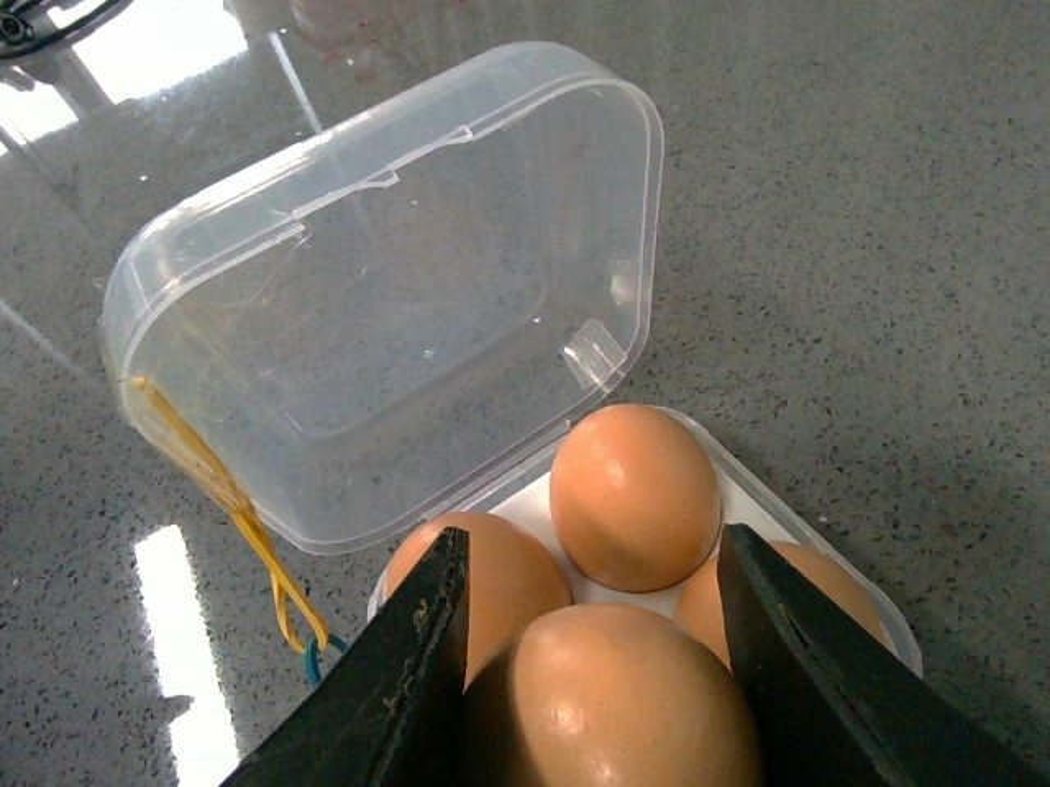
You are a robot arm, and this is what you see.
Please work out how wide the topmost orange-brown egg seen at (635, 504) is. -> 1.6 in.
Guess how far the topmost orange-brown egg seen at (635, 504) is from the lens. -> 5.8 in.
